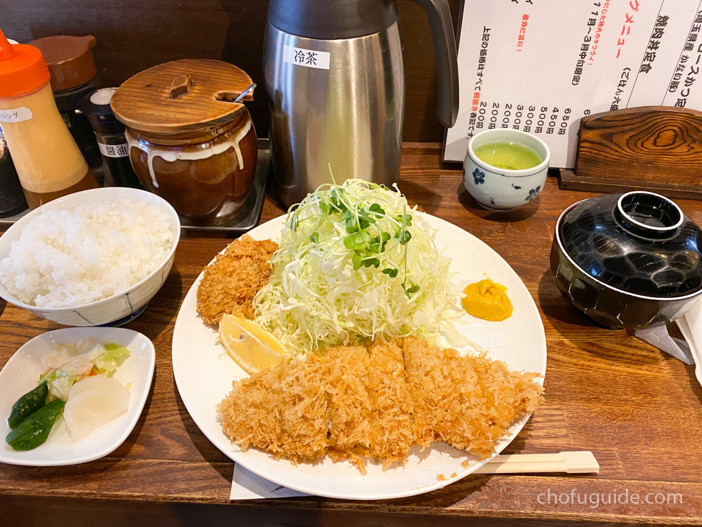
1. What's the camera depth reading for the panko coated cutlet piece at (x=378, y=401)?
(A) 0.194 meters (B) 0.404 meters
(B)
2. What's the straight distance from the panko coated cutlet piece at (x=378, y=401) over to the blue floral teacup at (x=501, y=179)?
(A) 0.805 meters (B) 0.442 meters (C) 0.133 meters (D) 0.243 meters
(D)
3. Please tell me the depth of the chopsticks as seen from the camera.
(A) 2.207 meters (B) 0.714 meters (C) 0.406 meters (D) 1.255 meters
(C)
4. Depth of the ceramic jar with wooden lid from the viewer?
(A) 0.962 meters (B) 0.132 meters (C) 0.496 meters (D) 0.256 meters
(C)
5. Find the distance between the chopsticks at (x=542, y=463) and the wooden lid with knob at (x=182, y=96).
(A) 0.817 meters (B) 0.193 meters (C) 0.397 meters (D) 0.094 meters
(C)
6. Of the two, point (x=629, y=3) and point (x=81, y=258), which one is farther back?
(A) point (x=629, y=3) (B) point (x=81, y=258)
(A)
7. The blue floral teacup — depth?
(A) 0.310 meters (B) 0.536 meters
(B)
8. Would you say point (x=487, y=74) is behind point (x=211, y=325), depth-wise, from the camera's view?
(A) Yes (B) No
(A)
